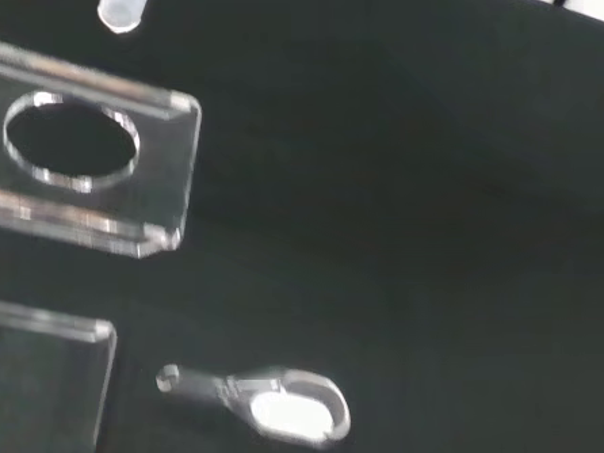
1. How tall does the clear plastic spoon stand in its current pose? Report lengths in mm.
20 mm.
